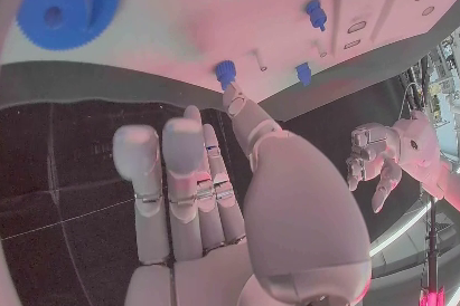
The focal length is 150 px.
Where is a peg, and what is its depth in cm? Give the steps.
Position in the image: (225, 70)
Edges: (217, 78), (235, 70)
Span in pixels = √((235 − 217)² + (78 − 70)²) = 20 px
Physical span ≈ 2.0 cm
Depth = focal length × physical span ÷ span in pixels = 150 × 2.0 ÷ 20 = 15.0 cm
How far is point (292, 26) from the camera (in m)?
0.121
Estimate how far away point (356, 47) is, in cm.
17.0
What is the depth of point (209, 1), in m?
0.075
